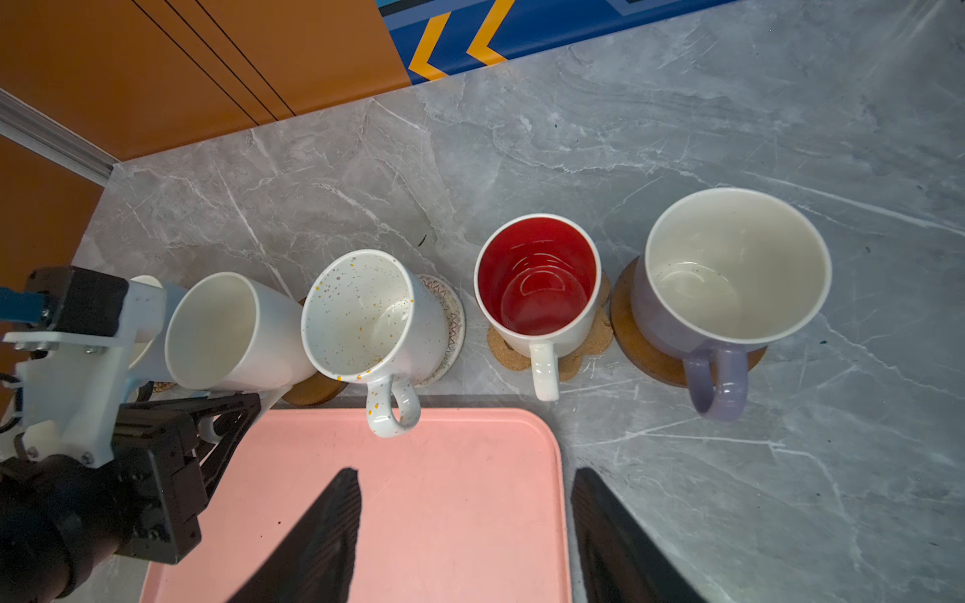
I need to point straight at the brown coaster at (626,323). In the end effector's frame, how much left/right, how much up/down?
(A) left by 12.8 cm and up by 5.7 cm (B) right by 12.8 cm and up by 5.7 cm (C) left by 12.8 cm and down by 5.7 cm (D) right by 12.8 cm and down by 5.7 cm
D
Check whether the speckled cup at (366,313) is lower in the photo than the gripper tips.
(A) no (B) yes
A
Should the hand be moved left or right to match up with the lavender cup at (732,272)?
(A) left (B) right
B
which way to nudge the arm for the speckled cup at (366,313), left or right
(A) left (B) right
A
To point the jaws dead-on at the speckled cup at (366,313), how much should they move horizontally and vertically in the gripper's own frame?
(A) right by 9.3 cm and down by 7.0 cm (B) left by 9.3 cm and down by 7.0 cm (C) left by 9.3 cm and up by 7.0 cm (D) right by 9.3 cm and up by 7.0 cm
B
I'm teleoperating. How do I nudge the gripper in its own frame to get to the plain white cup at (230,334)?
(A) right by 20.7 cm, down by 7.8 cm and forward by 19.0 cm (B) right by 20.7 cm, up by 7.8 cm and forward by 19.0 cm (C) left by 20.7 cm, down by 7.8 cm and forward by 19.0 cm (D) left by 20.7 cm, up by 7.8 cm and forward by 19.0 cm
C
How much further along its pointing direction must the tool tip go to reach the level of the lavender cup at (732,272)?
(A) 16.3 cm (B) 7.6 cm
A
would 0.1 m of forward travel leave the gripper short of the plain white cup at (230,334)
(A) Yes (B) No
A
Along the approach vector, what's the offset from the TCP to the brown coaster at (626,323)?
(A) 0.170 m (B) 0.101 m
A
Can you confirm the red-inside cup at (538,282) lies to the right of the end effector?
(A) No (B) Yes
B
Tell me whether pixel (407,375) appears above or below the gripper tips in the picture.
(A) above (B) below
A
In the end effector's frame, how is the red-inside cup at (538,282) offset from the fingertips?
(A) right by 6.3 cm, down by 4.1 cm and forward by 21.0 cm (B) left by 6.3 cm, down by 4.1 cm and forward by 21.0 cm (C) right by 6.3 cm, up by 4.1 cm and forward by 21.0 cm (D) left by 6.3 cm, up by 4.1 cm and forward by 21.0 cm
A
